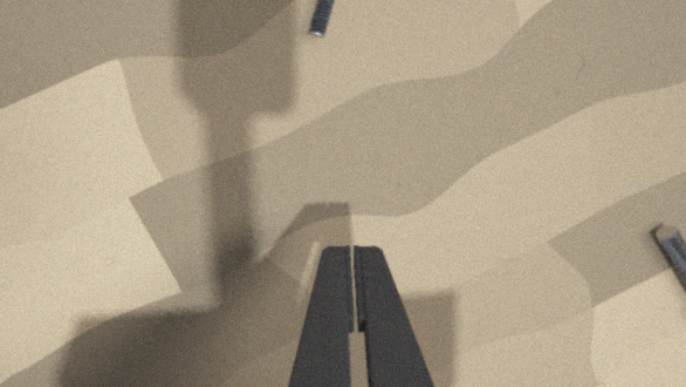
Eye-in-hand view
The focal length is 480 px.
- Along the viewing direction, how far away is pixel (286, 273)?
- About 177 millimetres.
- Give the depth of pixel (182, 103) relative to the camera.
- Looks like 157 millimetres.
- Work out how much farther pixel (492, 299) lies from the camera than pixel (143, 235) does.
- I'd say 28 millimetres.
- How far does the camera sit from pixel (95, 190)?
- 159 millimetres.
- How far is pixel (143, 235) to pixel (182, 103)?
- That's roughly 48 millimetres.
- If you measured straight from pixel (518, 283) to pixel (492, 299) with a ruler, what would you get?
- Roughly 12 millimetres in a straight line.
